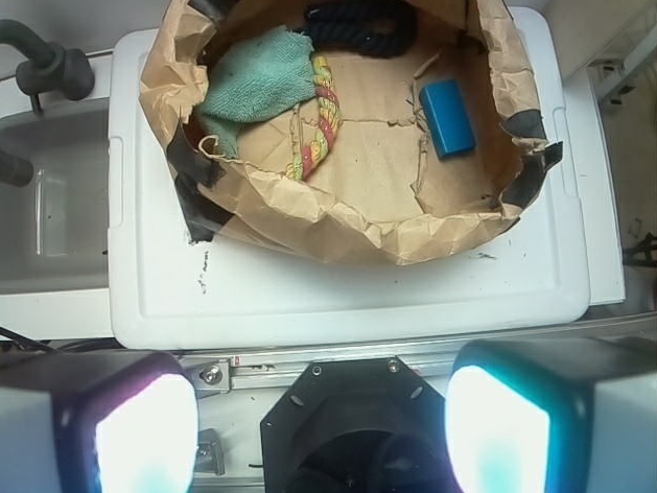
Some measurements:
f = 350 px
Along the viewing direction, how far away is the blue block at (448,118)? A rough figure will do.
29 centimeters
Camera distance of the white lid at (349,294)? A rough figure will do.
29 centimeters
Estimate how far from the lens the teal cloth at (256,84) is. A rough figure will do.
28 centimeters
